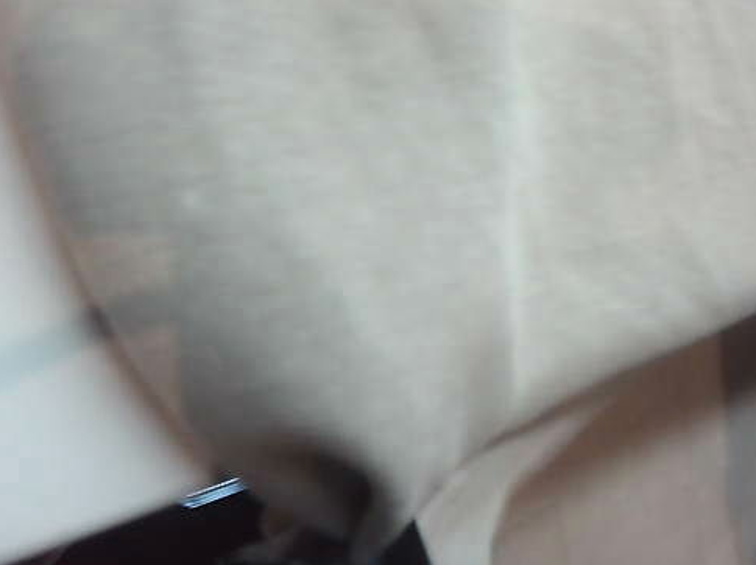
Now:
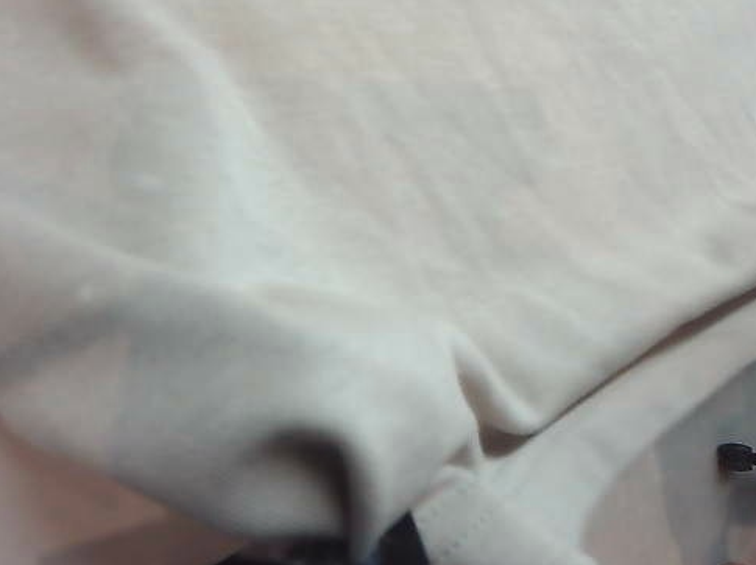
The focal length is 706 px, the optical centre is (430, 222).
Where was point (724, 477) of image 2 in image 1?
out of view
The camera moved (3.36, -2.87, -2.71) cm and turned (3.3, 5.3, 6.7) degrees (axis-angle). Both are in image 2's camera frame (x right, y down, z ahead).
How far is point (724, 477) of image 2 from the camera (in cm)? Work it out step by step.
Match in image 1: out of view, so can't triangulate
Depth ≈ 146.6 cm
